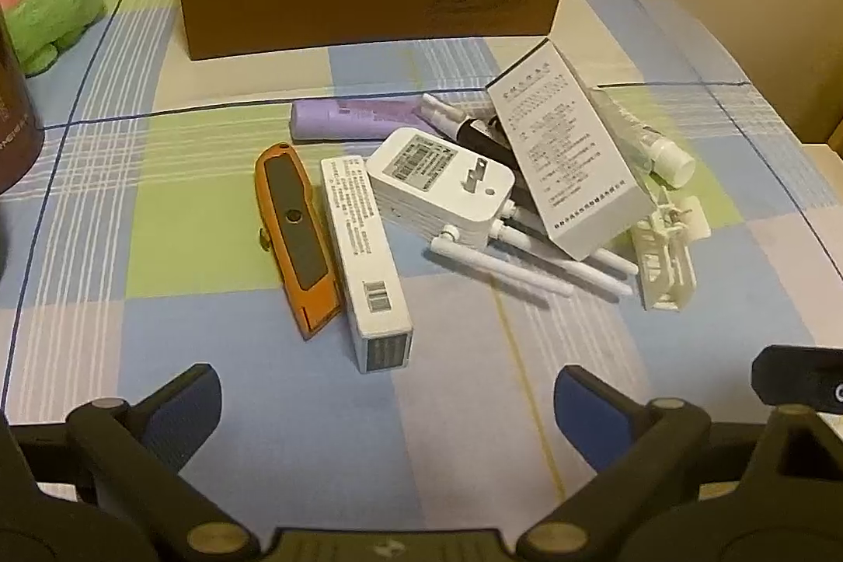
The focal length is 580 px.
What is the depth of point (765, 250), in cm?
37.5
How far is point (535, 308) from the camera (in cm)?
33.4
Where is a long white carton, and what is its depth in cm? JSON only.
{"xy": [367, 263], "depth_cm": 29.8}
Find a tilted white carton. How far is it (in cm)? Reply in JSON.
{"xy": [568, 162], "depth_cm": 32.2}
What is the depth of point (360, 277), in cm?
29.2
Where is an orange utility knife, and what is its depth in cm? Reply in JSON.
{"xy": [300, 239], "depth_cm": 33.1}
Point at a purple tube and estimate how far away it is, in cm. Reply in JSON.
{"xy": [354, 119], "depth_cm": 40.4}
